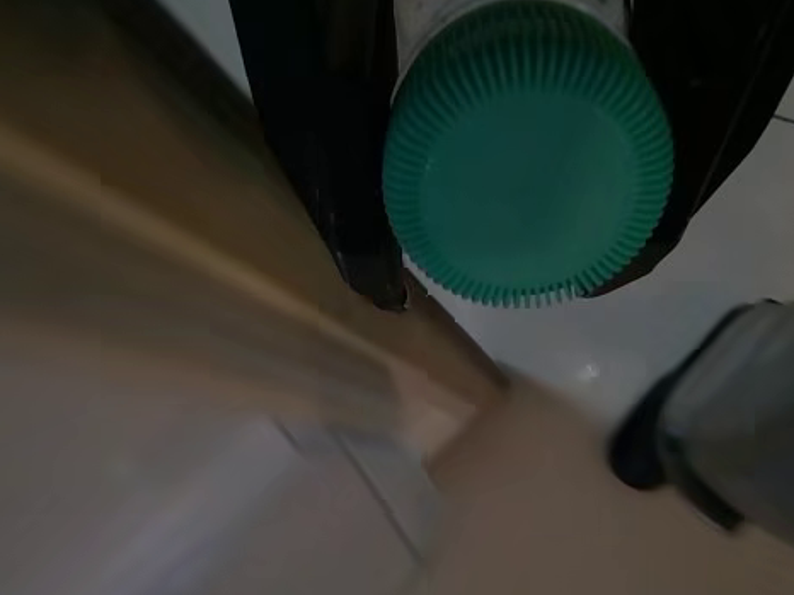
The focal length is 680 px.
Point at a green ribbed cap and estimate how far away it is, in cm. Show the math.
Location: (529, 154)
Edge pixels: (446, 289), (605, 24)
Apparent span = √((605 − 446)² + (289 − 24)²) = 309 px
Physical span ≈ 3.1 cm
Depth = focal length × physical span ÷ apparent span = 680 × 3.1 ÷ 309 = 6.8 cm
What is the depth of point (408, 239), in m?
0.08
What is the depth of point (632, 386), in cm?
65.5
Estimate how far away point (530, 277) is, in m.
0.08
